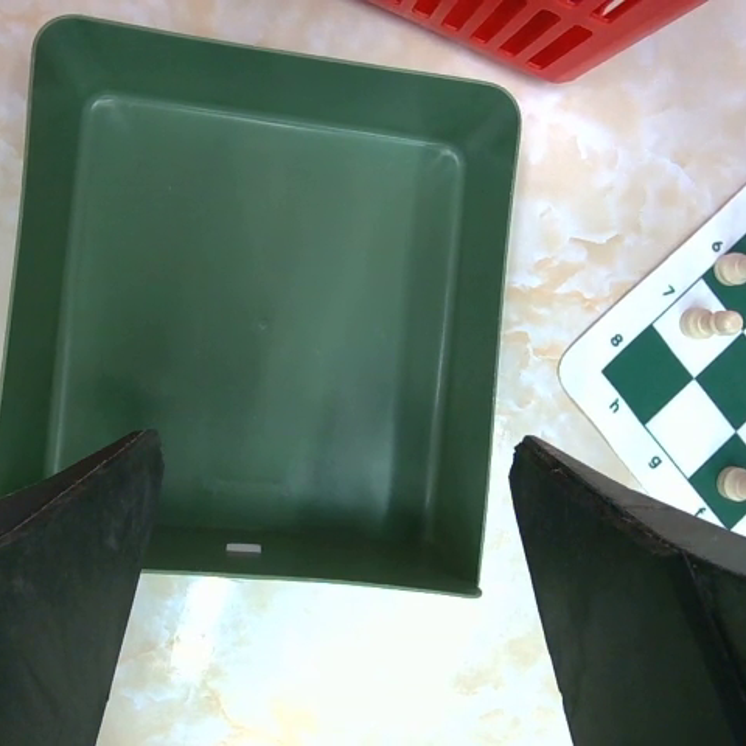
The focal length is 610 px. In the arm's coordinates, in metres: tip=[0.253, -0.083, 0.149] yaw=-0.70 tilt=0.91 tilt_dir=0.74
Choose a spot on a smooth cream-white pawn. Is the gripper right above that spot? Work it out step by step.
Smooth cream-white pawn: pixel (698, 322)
Going straight down, the gripper lands at: (287, 423)
Gap right in the picture: about 0.206 m
Gap up in the picture: about 0.048 m
Picture right, in the arm's axes = (cos(yaw), sin(yaw)) = (cos(-0.70), sin(-0.70)) = (0.765, -0.644)
Picture up, in the arm's axes = (-sin(yaw), cos(yaw)) = (0.644, 0.765)
Move = gap right * picture right + gap up * picture up = 0.206 * (0.765, -0.644) + 0.048 * (0.644, 0.765) = (0.189, -0.096) m
Goal = tip + move = (0.253, -0.083) + (0.189, -0.096) = (0.442, -0.179) m
Length of the move = sqrt(0.189^2 + (-0.096)^2) = 0.212 m
Lined up (within 0.02 m)? 0.212 >= 0.02, so no
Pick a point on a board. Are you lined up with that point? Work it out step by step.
Board: pixel (687, 407)
Going straight down, the gripper lands at: (287, 423)
Gap right in the picture: about 0.205 m
Gap up in the picture: about 0.005 m
Picture right, in the arm's axes = (cos(yaw), sin(yaw)) = (cos(-0.70), sin(-0.70)) = (0.765, -0.644)
Picture up, in the arm's axes = (-sin(yaw), cos(yaw)) = (0.644, 0.765)
Move = gap right * picture right + gap up * picture up = 0.205 * (0.765, -0.644) + 0.005 * (0.644, 0.765) = (0.160, -0.128) m
Goal = tip + move = (0.253, -0.083) + (0.160, -0.128) = (0.413, -0.211) m
Length of the move = sqrt(0.160^2 + (-0.128)^2) = 0.205 m
Lined up (within 0.02 m)? 0.205 >= 0.02, so no
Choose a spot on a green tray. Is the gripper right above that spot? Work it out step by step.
Green tray: pixel (263, 233)
Going straight down, the gripper lands at: (287, 423)
Gap right in the picture: about -0.011 m
Gap up in the picture: about 0.088 m
Picture right, in the arm's axes = (cos(yaw), sin(yaw)) = (cos(-0.70), sin(-0.70)) = (0.765, -0.644)
Picture up, in the arm's axes = (-sin(yaw), cos(yaw)) = (0.644, 0.765)
Move = gap right * picture right + gap up * picture up = -0.011 * (0.765, -0.644) + 0.088 * (0.644, 0.765) = (0.048, 0.074) m
Goal = tip + move = (0.253, -0.083) + (0.048, 0.074) = (0.301, -0.009) m
Length of the move = sqrt(0.048^2 + 0.074^2) = 0.088 m
Lined up (within 0.02 m)? 0.088 >= 0.02, so no
